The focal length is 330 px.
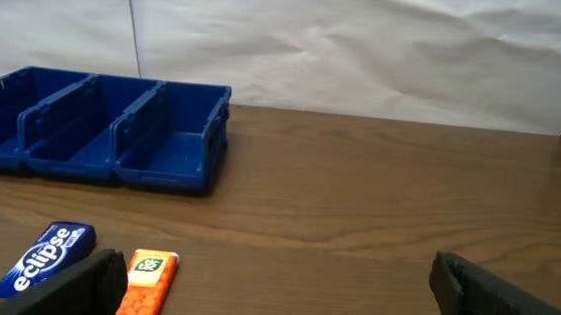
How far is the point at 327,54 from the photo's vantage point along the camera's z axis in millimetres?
549

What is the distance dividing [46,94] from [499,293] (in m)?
0.578

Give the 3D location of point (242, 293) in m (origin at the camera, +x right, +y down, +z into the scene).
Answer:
(-0.031, 0.113, 0.275)

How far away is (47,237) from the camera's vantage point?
0.279m

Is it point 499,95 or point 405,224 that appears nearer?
point 405,224

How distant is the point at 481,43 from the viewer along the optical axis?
0.525 metres

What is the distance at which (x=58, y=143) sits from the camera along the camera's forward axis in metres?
0.391

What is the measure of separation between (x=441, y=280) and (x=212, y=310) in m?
0.212

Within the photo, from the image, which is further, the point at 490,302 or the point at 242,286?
the point at 242,286

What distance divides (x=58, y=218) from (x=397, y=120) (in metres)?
0.537

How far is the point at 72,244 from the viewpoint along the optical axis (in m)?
0.276

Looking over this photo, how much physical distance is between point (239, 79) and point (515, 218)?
17.85 inches

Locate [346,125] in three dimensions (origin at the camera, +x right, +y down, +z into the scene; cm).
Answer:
(11.5, -5.6, 57.4)

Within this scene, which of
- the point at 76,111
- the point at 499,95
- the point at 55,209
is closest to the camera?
the point at 55,209

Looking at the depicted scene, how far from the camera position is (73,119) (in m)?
0.415

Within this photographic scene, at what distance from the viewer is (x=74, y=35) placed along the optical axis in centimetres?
55.9

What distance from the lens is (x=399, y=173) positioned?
1.499ft

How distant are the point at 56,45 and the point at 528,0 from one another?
0.772 m

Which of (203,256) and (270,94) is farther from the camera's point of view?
(270,94)

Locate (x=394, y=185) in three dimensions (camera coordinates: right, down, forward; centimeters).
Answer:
(14.9, 3.6, 42.9)

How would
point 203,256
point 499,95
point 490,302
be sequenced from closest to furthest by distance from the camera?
point 490,302, point 203,256, point 499,95

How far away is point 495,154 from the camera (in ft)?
1.722
